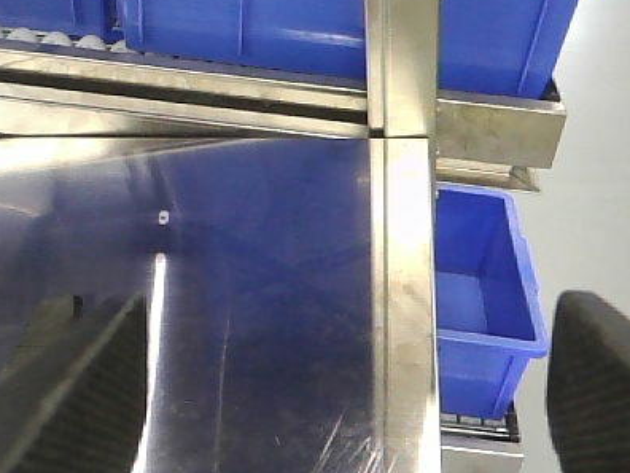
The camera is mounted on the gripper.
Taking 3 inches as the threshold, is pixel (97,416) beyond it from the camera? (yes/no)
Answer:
yes
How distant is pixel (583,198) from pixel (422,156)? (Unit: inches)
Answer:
approximately 56.4 inches
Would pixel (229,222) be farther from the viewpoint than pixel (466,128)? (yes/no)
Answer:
no
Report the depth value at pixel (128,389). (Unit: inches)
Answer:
approximately 4.1 inches
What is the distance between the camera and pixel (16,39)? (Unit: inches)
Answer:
approximately 33.3 inches
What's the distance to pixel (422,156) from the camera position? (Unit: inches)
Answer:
approximately 27.9 inches
